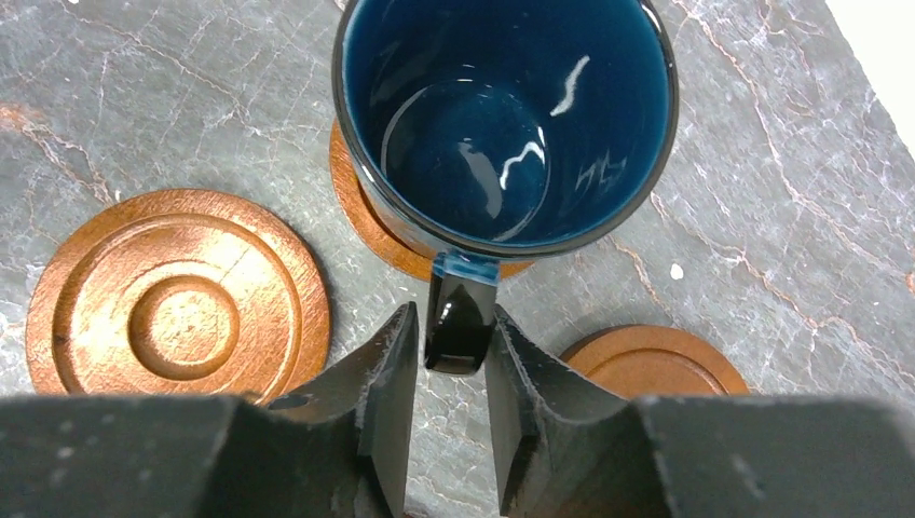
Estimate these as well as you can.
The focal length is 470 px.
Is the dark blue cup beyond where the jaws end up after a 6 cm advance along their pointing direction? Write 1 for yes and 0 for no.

1

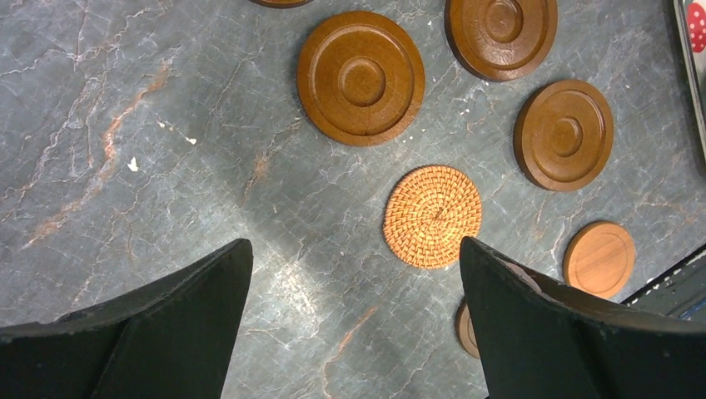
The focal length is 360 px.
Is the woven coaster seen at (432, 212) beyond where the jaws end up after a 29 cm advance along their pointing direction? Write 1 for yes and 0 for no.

0

